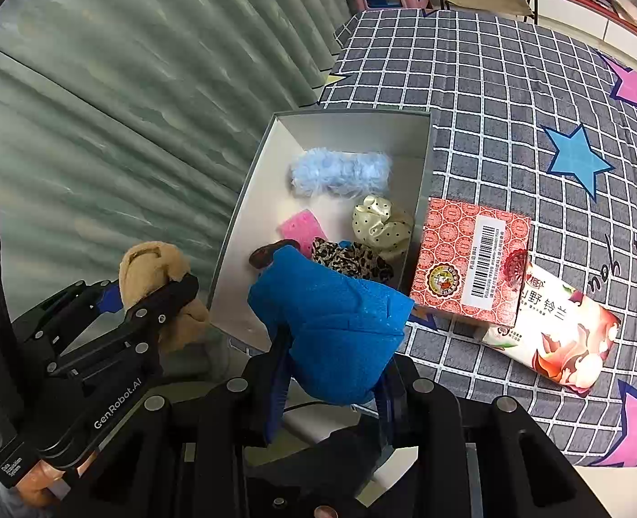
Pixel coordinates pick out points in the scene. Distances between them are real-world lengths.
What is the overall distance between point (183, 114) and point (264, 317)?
823mm

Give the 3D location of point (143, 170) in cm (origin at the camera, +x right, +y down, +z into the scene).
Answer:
(-48.2, -24.0, 62.6)

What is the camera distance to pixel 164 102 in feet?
2.010

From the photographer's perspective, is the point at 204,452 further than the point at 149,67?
No

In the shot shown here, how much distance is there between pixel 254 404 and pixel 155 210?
805 mm

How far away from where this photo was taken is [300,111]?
31.6 centimetres

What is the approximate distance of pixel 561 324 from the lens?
18.2 centimetres

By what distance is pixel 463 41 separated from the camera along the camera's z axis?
13.45 inches

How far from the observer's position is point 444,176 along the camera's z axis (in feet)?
1.049

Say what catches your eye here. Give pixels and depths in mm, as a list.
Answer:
- grey checked tablecloth [509,87]: 296 mm
- red patterned carton [473,264]: 159 mm
- floral tissue pack [554,336]: 183 mm

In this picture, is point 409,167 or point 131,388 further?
point 409,167

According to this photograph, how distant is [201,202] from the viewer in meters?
0.845

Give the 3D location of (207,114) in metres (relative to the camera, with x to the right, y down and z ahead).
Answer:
(-0.346, -0.443, 0.727)

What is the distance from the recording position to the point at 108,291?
142 mm

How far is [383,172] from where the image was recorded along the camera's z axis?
1.021 ft

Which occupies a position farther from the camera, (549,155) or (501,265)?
(549,155)

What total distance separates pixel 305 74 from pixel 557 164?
1.108 m

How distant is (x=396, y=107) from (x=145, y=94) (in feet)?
2.138
